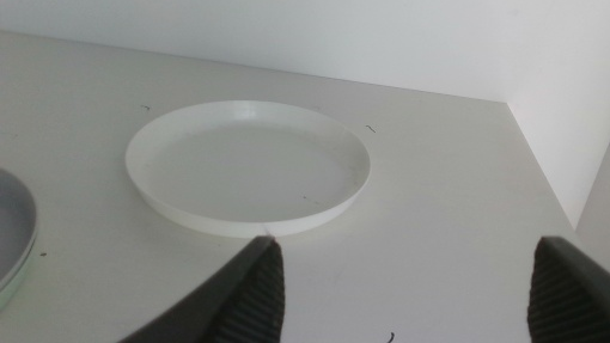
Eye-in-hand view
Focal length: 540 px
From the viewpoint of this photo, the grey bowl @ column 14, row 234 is thirty-two centimetres away.
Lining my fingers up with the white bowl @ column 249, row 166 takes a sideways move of twelve centimetres to the left.
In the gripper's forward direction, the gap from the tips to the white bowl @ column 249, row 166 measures thirty-one centimetres.
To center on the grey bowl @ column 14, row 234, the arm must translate left.
